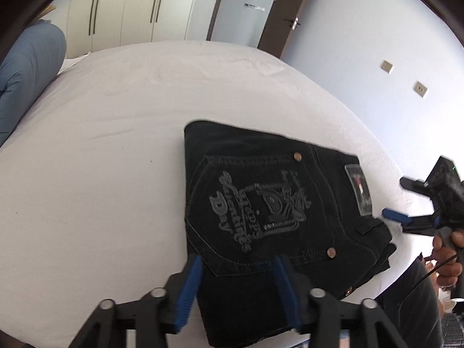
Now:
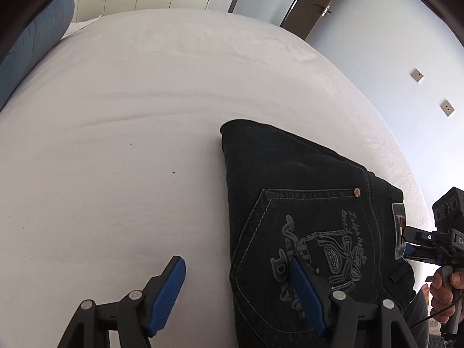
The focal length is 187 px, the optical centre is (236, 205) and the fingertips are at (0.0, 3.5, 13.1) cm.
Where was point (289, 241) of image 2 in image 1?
[227, 189]
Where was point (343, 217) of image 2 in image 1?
[283, 175]
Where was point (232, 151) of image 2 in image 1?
[187, 138]
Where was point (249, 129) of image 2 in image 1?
[203, 126]
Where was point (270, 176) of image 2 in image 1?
[211, 149]
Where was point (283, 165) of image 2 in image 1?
[226, 143]
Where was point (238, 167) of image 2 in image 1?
[189, 147]
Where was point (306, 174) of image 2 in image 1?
[244, 146]
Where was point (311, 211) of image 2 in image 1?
[249, 171]
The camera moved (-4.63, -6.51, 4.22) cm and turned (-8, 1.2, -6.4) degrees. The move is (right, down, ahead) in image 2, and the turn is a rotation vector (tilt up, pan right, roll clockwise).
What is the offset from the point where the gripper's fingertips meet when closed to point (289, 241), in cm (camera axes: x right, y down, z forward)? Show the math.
Same point in image 1: (227, 189)
Lens distortion: small
Without the rotation = (227, 189) rotated by (8, -1.2, 6.4) degrees = (226, 161)
Shift in y = 161 - 241 = -80 px
Pixels from centre = 161 - 205 = -44 px
Depth = (focal length * move down - pixels from centre * move ahead) / shift = (187 * (-6.51) - (-44) * 4.22) / (-80) = (-1217.37 - (-185.68)) / (-80) = -1031.69 / (-80) = 12.9 cm
Right of the camera: about 3.8 cm
Down from the camera: about 2.6 cm
From the fingertips = (right, down, depth) - fingertips = (3.8, 2.6, 12.9) - (0.0, 3.5, 13.1) = (3.8, -0.9, -0.2) cm
Between the fingers? maybe
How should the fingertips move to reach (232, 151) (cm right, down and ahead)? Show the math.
Same point in image 1: (187, 138)
Lens distortion: too large to triangulate
Depth by eye: about 14.8 cm
Right of the camera = (x - centre x) * depth / focal length = (232 - 236) * 14.8 / 187 = -0.3 cm
Down from the camera = (y - centre y) * depth / focal length = (151 - 205) * 14.8 / 187 = -4.3 cm
From the fingertips = (right, down, depth) - fingertips = (-0.3, -4.3, 14.8) - (0.0, 3.5, 13.1) = (-0.3, -7.8, 1.7) cm
Between the fingers? no
